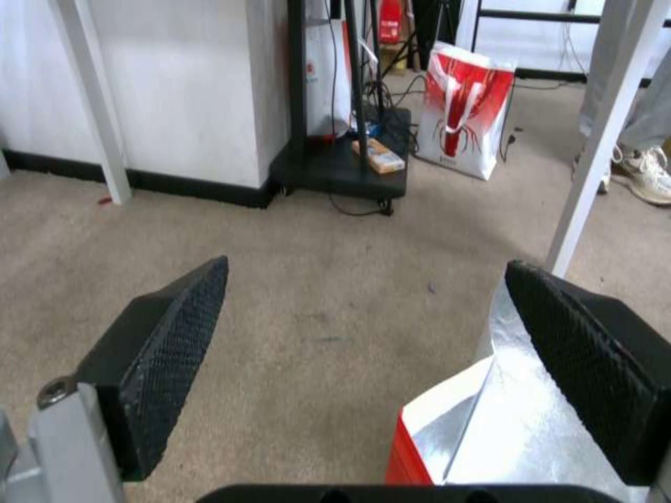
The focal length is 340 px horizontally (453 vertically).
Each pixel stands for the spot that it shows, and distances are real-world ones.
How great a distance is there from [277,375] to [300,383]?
0.046 meters

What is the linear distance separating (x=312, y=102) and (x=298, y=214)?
0.274m

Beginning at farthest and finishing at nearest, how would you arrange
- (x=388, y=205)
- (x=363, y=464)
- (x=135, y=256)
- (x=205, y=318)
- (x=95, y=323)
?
(x=388, y=205) > (x=135, y=256) > (x=95, y=323) > (x=363, y=464) > (x=205, y=318)

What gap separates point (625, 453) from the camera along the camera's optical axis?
0.074 metres

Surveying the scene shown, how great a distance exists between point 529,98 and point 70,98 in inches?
91.53

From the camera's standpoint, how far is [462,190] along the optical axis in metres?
1.161

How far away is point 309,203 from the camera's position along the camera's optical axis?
1049 millimetres

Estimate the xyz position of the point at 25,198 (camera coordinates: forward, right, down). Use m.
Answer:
(1.022, -0.935, -0.128)

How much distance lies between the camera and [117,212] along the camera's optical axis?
990 mm

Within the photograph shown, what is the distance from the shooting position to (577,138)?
1.606 metres

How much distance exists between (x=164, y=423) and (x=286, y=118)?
111.4 centimetres

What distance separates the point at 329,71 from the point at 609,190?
3.410ft

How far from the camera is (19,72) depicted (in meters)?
1.006

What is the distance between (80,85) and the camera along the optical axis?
34.11 inches

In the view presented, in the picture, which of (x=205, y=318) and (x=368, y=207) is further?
(x=368, y=207)

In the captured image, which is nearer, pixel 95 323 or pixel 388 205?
pixel 95 323

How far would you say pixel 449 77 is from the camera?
116.9 cm

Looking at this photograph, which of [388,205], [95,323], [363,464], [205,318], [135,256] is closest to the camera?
[205,318]

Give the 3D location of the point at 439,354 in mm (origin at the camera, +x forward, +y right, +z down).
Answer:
(655, 203, 146)

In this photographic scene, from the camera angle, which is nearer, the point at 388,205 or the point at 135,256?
the point at 135,256

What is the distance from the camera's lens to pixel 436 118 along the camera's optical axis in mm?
1225

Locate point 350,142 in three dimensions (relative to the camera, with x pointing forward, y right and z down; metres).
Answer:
(1.196, 0.055, -0.295)

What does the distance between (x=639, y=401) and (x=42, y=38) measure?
133.0 cm
